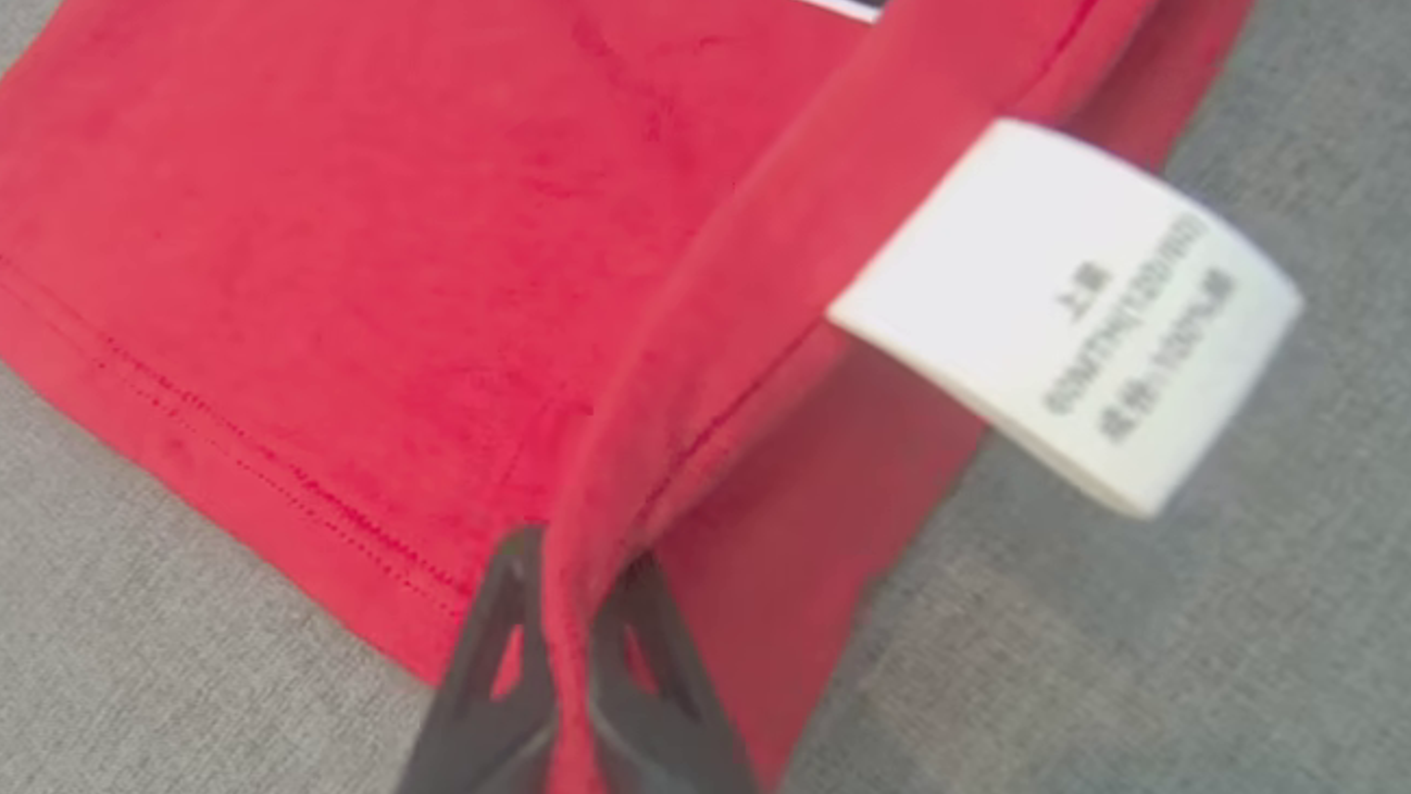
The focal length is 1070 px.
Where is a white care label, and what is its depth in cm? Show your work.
Pixel: (1070, 312)
Edge pixels: (991, 424), (1159, 179)
Apparent span = sqrt((1159 - 991)**2 + (424 - 179)**2) = 297 px
Physical span ~ 2.5 cm
Depth = focal length * physical span / apparent span = 1070 * 2.5 / 297 = 9.0 cm
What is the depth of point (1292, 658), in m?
0.148
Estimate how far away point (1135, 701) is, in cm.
15.2
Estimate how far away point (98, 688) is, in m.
0.197
